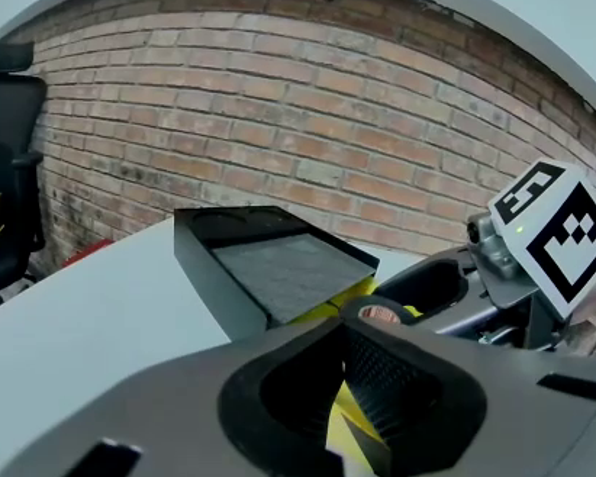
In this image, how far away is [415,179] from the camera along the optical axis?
0.49 meters

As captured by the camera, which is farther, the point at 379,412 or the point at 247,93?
the point at 247,93

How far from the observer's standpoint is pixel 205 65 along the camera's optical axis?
47.2cm

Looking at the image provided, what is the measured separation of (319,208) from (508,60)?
712mm

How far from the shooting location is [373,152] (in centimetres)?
48.9

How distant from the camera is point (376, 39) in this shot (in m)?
0.39

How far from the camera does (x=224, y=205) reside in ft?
1.95

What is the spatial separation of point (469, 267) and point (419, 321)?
0.07m

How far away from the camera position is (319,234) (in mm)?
381

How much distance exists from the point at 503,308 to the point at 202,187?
2.135 feet

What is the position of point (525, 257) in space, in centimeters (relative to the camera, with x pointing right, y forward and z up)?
(11.7, 7.8, -1.4)

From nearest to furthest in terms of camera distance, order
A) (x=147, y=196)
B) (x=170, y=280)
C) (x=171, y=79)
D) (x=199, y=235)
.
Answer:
(x=199, y=235) → (x=170, y=280) → (x=171, y=79) → (x=147, y=196)

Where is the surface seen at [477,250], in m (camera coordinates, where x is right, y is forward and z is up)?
(0.140, 0.138, -0.013)

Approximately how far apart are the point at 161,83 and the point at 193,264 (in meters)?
0.58

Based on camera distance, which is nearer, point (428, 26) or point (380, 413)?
point (380, 413)

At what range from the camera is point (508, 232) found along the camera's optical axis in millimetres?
92

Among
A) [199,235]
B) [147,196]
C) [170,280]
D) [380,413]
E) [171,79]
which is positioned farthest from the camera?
[147,196]

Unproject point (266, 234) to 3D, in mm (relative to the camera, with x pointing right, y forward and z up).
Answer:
(-48, 332, 6)

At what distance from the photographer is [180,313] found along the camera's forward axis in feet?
0.83

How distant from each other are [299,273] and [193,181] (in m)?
0.47

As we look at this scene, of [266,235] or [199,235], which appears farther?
[266,235]

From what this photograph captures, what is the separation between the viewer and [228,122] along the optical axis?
516mm

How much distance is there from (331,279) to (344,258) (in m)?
0.07
